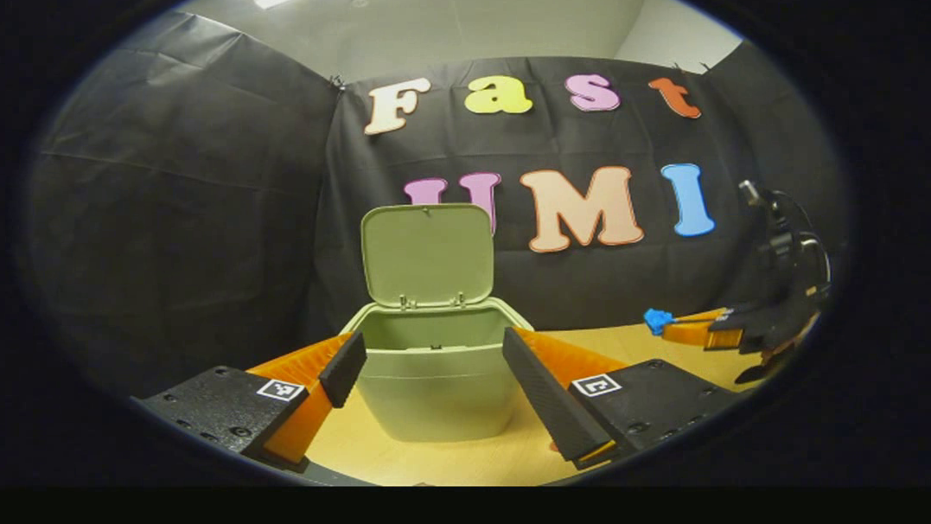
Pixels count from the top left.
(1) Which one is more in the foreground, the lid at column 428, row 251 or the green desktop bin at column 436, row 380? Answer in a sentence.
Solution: The nearer to the camera, of the lid at column 428, row 251 and the green desktop bin at column 436, row 380, is the green desktop bin.
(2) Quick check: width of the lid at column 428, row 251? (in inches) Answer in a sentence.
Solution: The lid at column 428, row 251 has a width of 7.7 inches.
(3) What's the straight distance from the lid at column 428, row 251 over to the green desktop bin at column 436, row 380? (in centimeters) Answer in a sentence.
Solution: As the crow flies, the lid at column 428, row 251 to the green desktop bin at column 436, row 380 is 21.6 centimeters.
